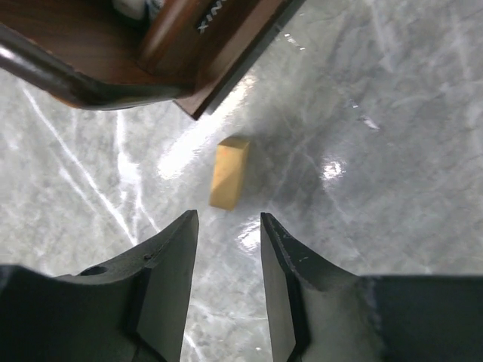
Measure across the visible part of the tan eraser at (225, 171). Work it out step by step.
Actual size ≈ 1.5 cm
Opposite edges: (213, 169), (244, 174)
Size in the image = √((244 - 213)² + (174 - 169)²) = 31 px
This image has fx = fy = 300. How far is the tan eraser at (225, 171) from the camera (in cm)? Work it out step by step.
Depth = focal length · actual size / size in the image = 300 · 1.5 / 31 = 14.5 cm
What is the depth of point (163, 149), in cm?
16.8
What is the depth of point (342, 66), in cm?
13.9
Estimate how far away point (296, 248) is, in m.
0.097
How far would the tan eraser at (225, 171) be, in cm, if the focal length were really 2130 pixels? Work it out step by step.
Depth = focal length · actual size / size in the image = 2130 · 1.5 / 31 = 103.1 cm
